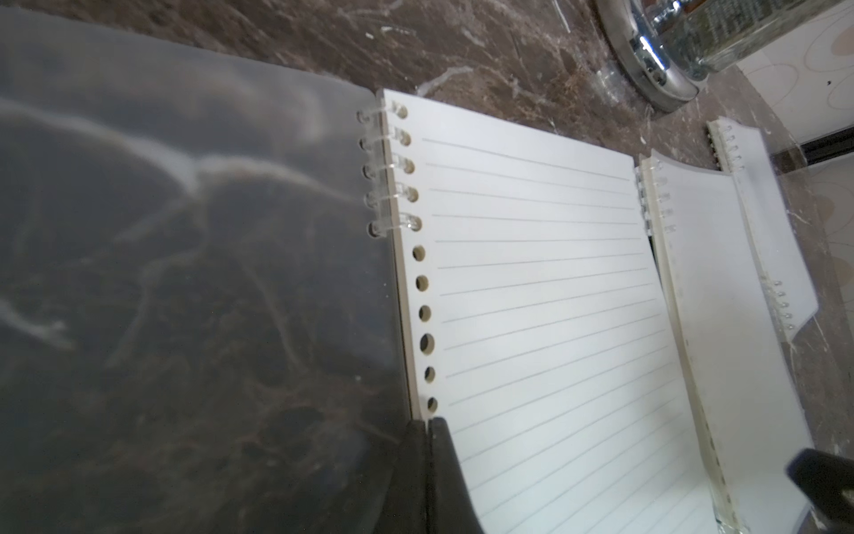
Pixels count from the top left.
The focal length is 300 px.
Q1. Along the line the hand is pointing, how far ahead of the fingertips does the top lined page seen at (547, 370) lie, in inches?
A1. Something like 1.3 inches.

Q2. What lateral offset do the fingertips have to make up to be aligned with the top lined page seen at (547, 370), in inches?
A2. 2.1 inches to the right or so.

